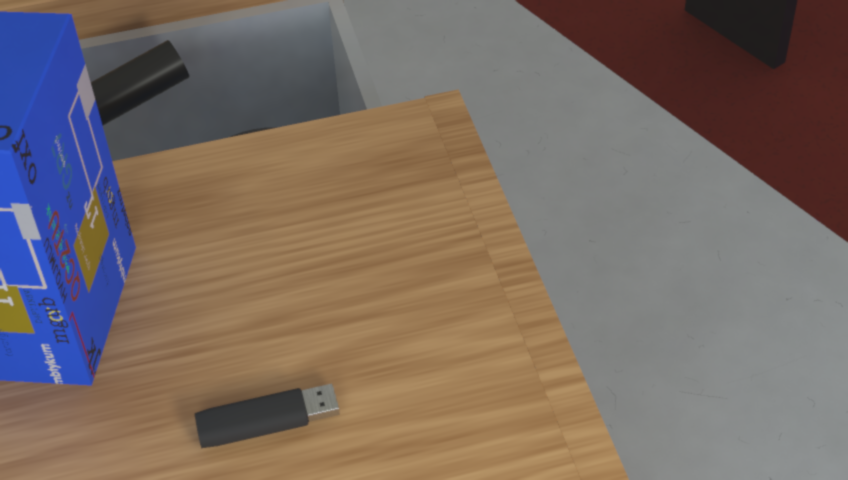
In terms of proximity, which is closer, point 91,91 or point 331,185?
point 91,91

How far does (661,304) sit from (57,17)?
24.32 inches

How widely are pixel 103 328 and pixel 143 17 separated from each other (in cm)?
26.4

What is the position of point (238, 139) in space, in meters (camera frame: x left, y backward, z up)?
(0.083, -0.625, 0.045)

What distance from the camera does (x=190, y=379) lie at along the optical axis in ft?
1.75

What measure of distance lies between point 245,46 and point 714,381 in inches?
16.16

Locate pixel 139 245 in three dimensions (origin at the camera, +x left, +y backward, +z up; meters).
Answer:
(0.119, -0.582, -0.002)

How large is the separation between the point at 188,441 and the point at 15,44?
155mm

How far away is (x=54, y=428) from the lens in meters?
0.52

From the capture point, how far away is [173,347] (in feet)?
1.78

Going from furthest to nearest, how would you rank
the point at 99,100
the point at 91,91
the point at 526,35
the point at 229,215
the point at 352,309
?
the point at 526,35 > the point at 99,100 > the point at 229,215 > the point at 352,309 > the point at 91,91

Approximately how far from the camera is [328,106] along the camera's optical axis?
0.82 metres

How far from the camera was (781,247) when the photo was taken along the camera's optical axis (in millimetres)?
1047

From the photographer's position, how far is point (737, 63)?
257.5 cm

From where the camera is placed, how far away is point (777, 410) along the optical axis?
945mm

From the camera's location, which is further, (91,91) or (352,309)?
(352,309)

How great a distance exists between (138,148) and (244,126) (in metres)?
0.06

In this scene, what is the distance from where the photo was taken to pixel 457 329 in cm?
54.5

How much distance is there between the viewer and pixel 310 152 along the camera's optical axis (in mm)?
617

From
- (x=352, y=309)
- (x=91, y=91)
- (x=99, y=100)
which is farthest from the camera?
(x=99, y=100)

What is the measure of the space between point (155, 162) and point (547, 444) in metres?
0.23

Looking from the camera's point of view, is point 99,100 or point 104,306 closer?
point 104,306

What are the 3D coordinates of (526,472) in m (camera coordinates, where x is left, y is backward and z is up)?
(-0.037, -0.499, -0.083)
